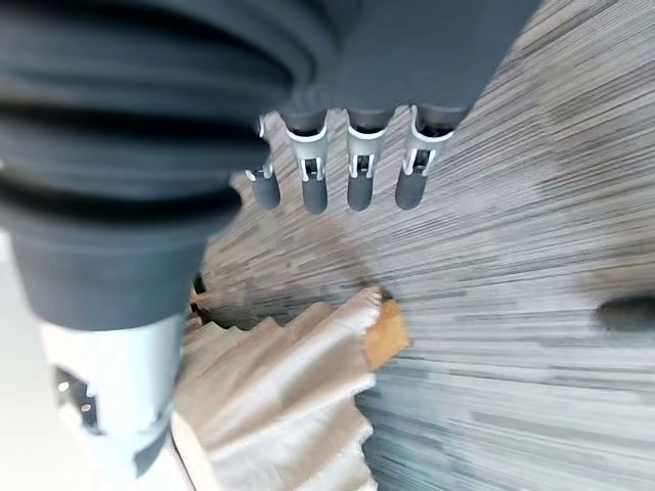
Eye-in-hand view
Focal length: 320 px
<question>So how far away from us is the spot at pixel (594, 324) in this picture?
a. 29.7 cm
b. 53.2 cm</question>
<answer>b. 53.2 cm</answer>
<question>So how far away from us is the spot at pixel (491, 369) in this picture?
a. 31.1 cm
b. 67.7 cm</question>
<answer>b. 67.7 cm</answer>
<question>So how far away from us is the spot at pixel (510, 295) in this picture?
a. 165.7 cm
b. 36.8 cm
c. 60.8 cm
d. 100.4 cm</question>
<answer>c. 60.8 cm</answer>
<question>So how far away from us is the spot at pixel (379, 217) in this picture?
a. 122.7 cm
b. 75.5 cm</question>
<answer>b. 75.5 cm</answer>
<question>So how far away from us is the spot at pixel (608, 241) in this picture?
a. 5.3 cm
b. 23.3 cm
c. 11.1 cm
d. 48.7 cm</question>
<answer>d. 48.7 cm</answer>
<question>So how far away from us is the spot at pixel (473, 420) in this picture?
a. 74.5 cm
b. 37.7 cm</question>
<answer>a. 74.5 cm</answer>
